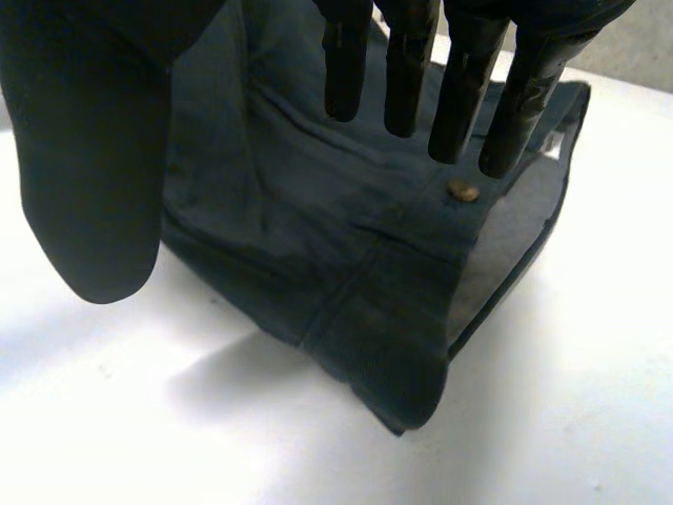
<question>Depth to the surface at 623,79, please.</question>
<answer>I'd estimate 59.3 cm.</answer>
